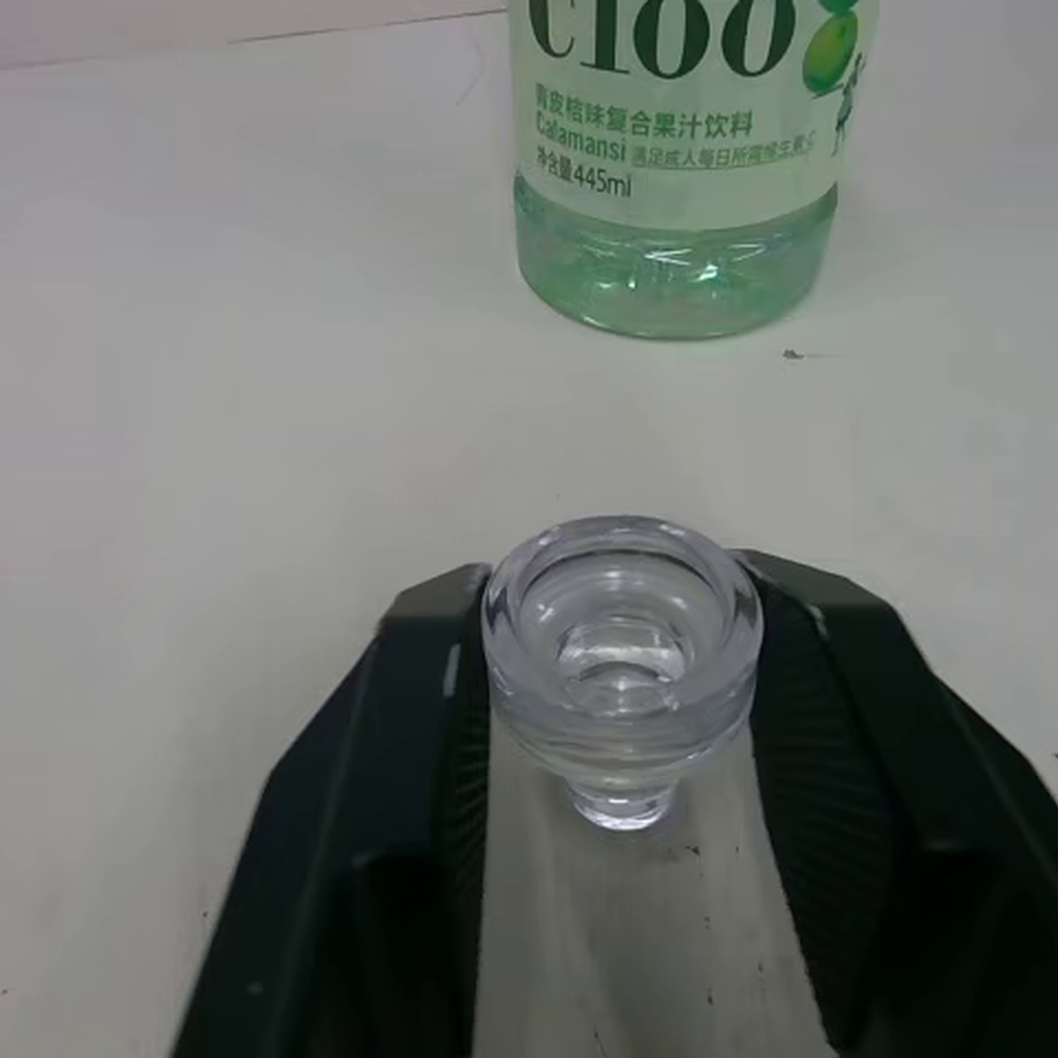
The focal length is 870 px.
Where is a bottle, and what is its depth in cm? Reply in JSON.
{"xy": [682, 122], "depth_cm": 13.6}
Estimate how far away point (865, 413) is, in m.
0.148
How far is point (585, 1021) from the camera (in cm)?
8.7
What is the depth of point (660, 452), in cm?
14.3
